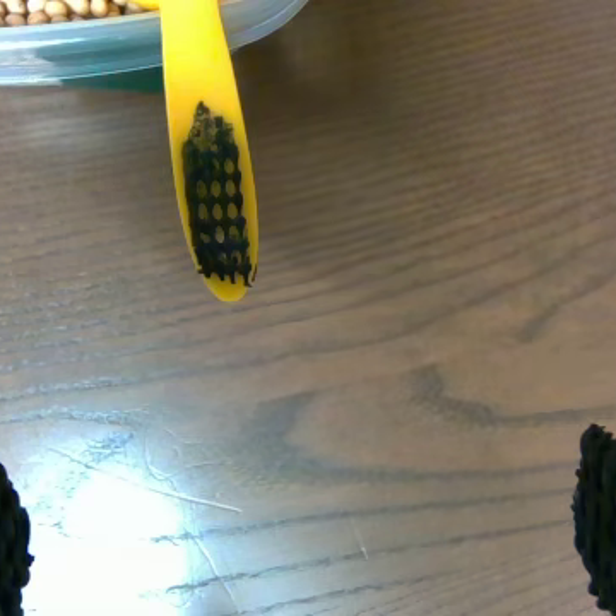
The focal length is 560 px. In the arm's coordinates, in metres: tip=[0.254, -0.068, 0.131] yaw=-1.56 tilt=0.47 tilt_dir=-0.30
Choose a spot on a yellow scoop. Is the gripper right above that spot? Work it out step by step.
Yellow scoop: at (204, 171)
Where the gripper would land: (228, 394)
Error right in the picture ≈ -0.012 m
Error up in the picture ≈ 0.074 m
Picture right, in the arm's axes = (cos(yaw), sin(yaw)) = (cos(-1.56), sin(-1.56)) = (0.011, -1.000)
Picture up, in the arm's axes = (-sin(yaw), cos(yaw)) = (1.000, 0.011)
Move = error right · picture right + error up · picture up = -0.012 · (0.011, -1.000) + 0.074 · (1.000, 0.011) = (0.074, 0.013) m
Target = tip + move = (0.254, -0.068) + (0.074, 0.013) = (0.328, -0.055) m
Length of the move = √(0.074² + 0.013²) = 0.075 m
Lined up (within 0.02 m)? 0.075 ≥ 0.02, so no
